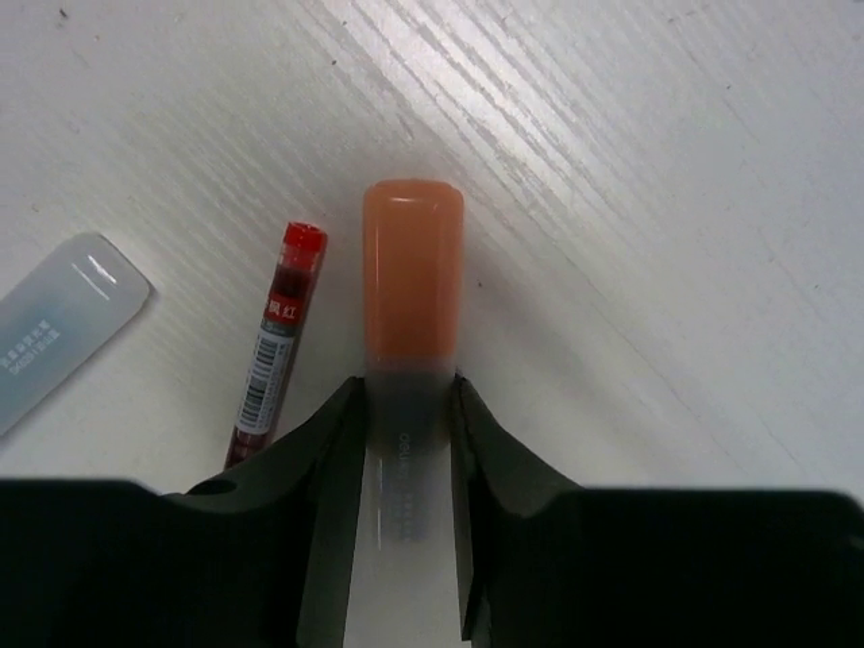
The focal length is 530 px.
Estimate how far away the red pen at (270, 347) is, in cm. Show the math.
True size ≈ 1.0 cm
Endpoints: (255, 343), (294, 353)
Size in the image = √((294 - 255)² + (353 - 343)²) = 40 px
Depth = focal length · true size / size in the image = 530 · 1.0 / 40 = 13.2 cm
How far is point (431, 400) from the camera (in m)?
0.14
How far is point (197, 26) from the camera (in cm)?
12.2
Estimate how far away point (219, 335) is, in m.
0.14
